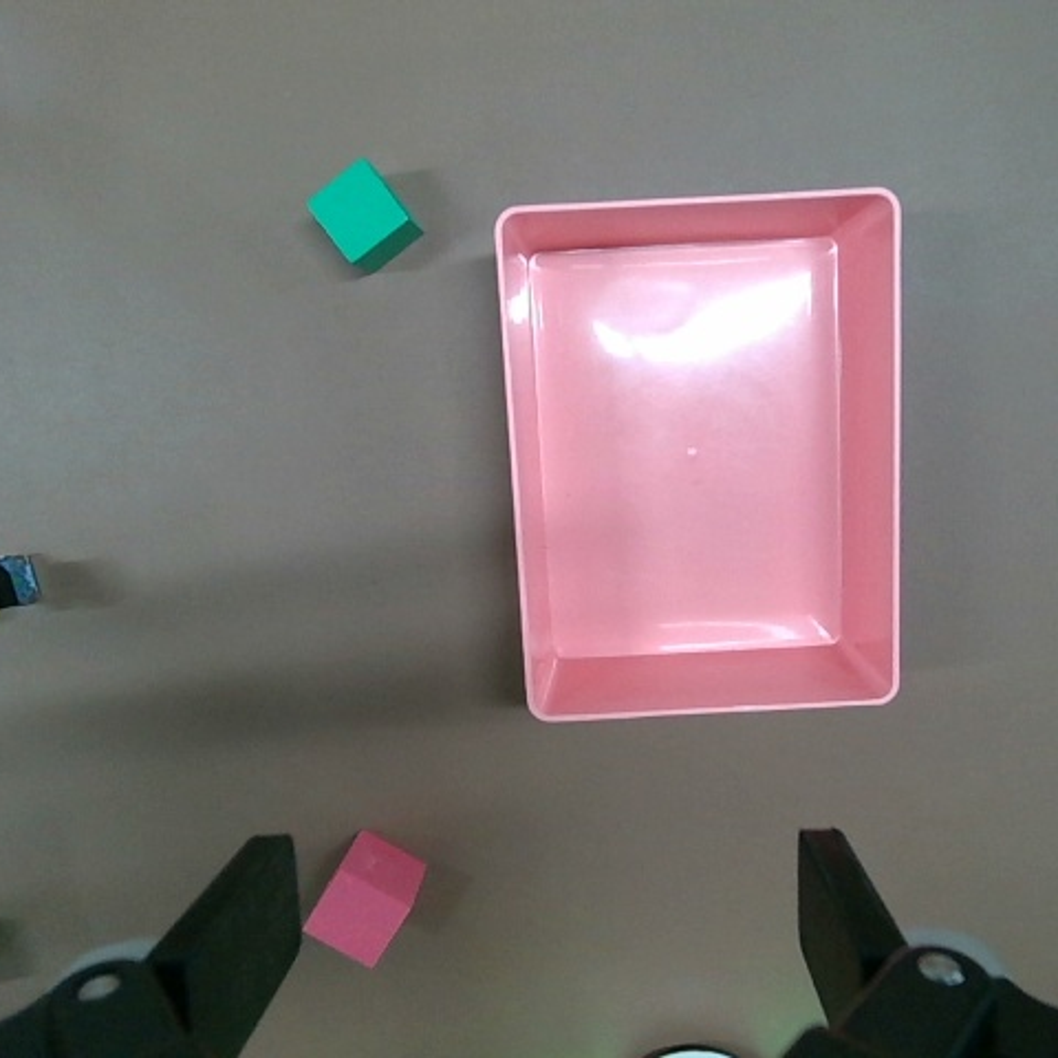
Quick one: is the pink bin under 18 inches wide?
yes
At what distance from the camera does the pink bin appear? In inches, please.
24.0
